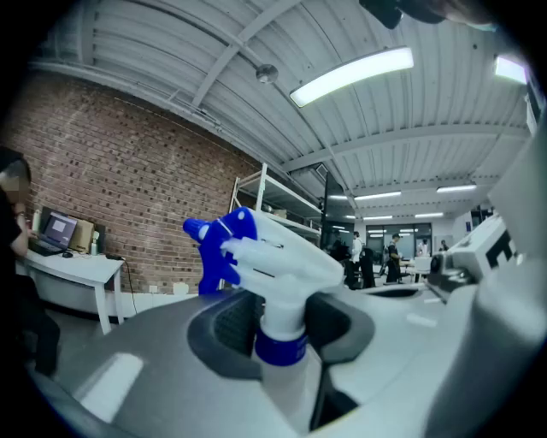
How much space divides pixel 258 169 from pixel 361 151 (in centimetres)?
198.5

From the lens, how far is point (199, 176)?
141.5 cm

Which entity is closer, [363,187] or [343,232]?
[343,232]

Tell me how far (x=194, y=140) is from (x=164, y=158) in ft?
1.497

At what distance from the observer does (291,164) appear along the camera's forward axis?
8.537ft

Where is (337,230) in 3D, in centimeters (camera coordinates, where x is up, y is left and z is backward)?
(-10.0, -52.2, -101.7)

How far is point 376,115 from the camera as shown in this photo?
4.003 feet

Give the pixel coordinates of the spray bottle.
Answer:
(274, 262)

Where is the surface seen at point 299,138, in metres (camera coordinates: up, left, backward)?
(1.372, -0.422, -1.971)

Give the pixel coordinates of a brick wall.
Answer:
[119,170]

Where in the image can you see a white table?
(73,270)

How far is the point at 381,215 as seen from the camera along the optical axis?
3.425 metres

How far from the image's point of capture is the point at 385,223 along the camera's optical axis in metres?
3.493

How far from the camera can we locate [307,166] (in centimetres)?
250.2

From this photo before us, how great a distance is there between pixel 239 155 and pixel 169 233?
4.842 feet

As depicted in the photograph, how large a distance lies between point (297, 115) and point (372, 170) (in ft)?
7.155

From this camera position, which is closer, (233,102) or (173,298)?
(173,298)

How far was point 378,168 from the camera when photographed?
2.340 m

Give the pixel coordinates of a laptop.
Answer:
(59, 230)

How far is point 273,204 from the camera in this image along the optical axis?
2.272 metres

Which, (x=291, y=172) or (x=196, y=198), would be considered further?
(x=291, y=172)
